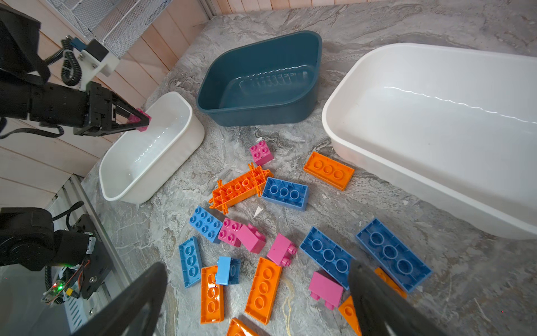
Would you say the orange brick located at (327, 169) is left or right of the gripper?
A: left
B: right

B

The orange brick located at (327, 169): how far in front of the fingers, along the direction the hand points?
A: 183 mm
B: 378 mm

A

Robot, how far forward along the gripper's axis is the small blue brick located at (401, 264) from your fingertips?
A: 135 mm
B: 503 mm
C: 260 mm
D: 70 mm

D

Which direction, left or right, aligns the end effector with the small blue brick located at (401, 264)?
A: right
B: left

A

